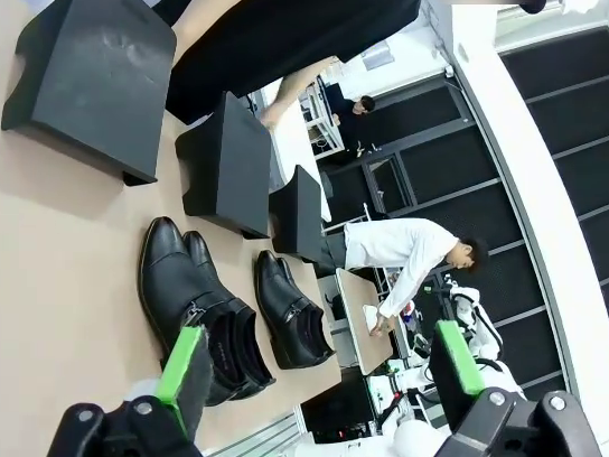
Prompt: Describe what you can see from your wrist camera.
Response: The tilted view shows black shoes and three black box-like objects on a light tabletop beyond green-tipped gripper fingers, with a person in a white top leaning over another table near white robotic equipment in the background.

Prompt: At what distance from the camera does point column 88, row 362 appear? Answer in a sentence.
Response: Point column 88, row 362 has a depth from the camera of 0.39 m.

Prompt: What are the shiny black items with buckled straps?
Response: Dress shoes

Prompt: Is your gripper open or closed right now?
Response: Open

